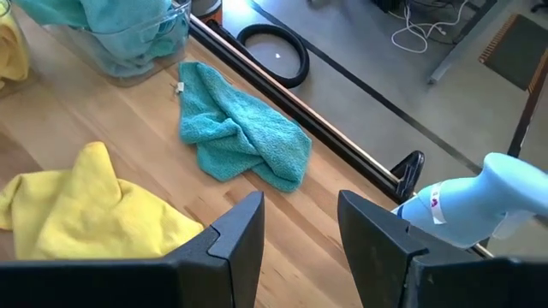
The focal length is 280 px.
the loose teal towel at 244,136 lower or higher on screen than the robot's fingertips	higher
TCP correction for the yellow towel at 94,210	left 22 cm / down 11 cm
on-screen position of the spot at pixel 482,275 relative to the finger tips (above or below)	below
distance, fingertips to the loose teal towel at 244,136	29 cm
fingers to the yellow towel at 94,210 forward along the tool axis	17 cm
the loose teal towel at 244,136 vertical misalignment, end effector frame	down 6 cm
